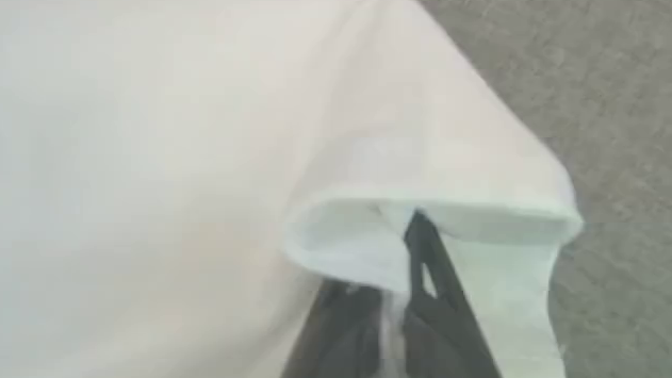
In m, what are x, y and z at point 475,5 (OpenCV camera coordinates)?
(0.032, -0.041, 0.116)

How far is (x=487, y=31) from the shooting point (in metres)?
0.115

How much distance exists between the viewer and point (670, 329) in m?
0.102

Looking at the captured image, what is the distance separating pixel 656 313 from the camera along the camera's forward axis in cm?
10.3

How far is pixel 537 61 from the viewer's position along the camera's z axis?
4.44 inches

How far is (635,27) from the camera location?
0.111 metres

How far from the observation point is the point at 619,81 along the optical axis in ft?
0.361

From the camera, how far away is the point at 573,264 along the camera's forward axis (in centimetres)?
10.6

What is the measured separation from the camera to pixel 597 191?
0.107m

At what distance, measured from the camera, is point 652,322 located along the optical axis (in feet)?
0.336
